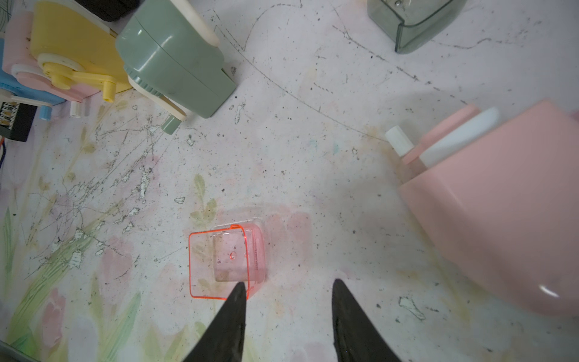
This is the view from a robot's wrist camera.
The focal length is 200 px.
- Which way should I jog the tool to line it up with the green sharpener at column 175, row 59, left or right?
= left
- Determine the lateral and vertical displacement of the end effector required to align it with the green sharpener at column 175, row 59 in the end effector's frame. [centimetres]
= left by 8.9 and up by 9.4
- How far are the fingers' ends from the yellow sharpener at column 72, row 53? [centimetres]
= 31.3
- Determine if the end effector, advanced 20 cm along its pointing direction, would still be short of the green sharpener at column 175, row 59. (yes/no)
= No.
